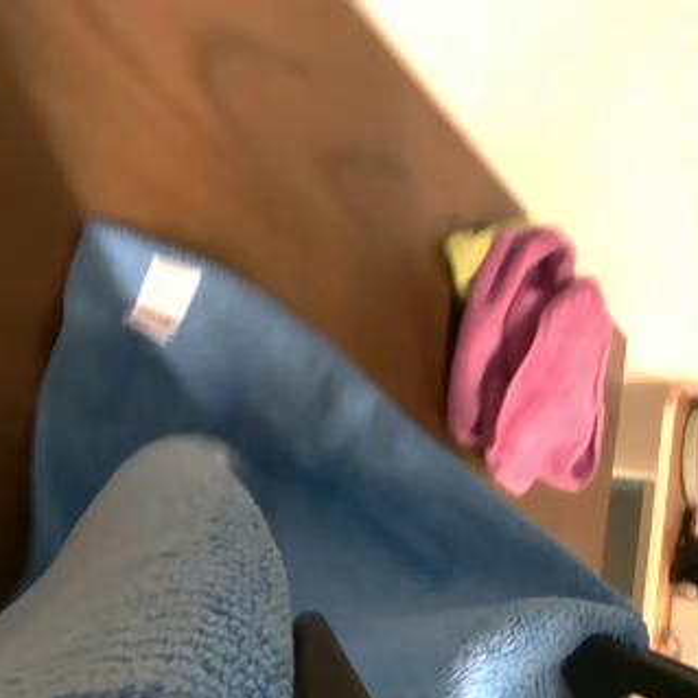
What is the longest dimension of the cloth seen at [526, 412]? [millimeters]

Approximately 207 mm

